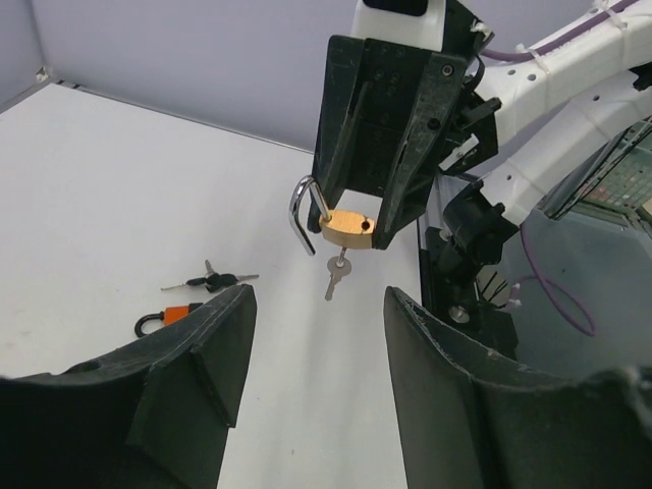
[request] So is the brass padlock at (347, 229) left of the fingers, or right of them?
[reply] right
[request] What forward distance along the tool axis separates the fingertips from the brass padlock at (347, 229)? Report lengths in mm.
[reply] 60 millimetres
